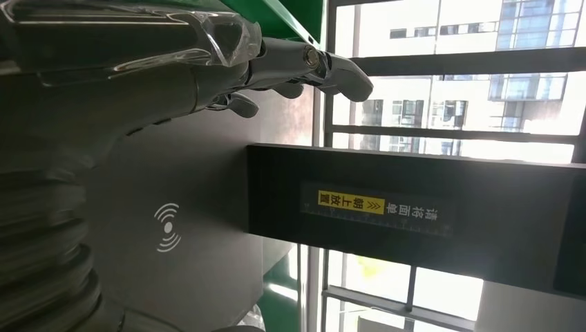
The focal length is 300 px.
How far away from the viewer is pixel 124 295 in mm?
269
